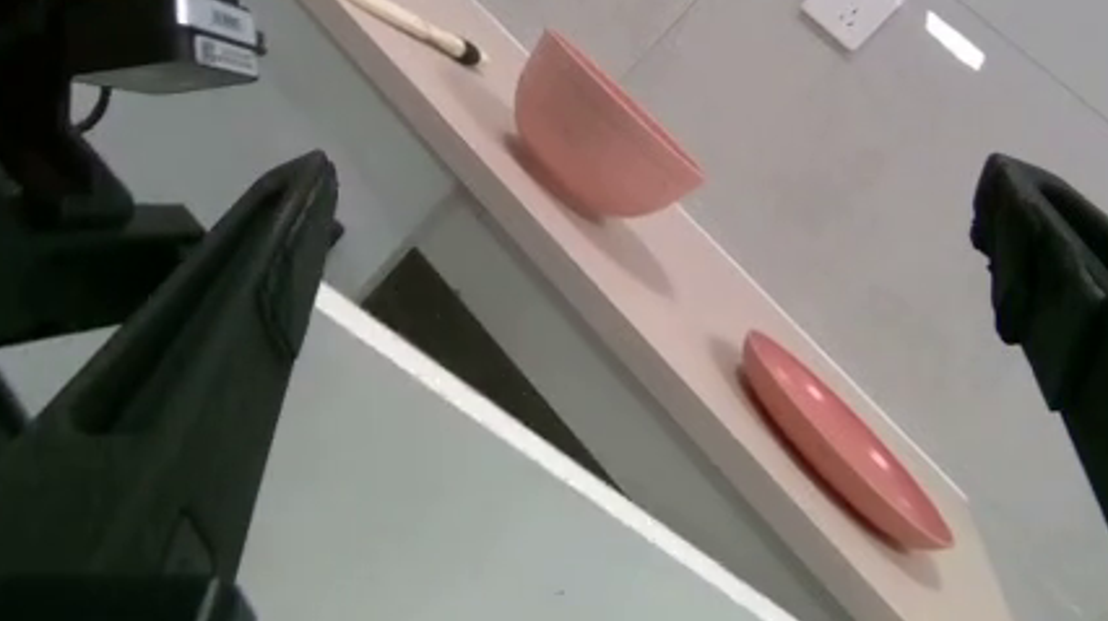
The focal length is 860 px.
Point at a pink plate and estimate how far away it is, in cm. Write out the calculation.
Pixel: (833, 458)
Edge pixels: (745, 353), (938, 546)
Size in the image = sqrt((938 - 745)^2 + (546 - 353)^2) = 273 px
Physical size: about 14.4 cm
Distance from the camera = focal length * physical size / size in the image = 860 * 14.4 / 273 = 45.4 cm
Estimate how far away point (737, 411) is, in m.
0.449
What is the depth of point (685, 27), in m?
1.095
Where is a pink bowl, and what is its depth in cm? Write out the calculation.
Pixel: (609, 159)
Edge pixels: (521, 74), (657, 210)
Size in the image = sqrt((657 - 521)^2 + (210 - 74)^2) = 192 px
Physical size: about 12.4 cm
Distance from the camera = focal length * physical size / size in the image = 860 * 12.4 / 192 = 55.5 cm
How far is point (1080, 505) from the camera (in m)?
0.889
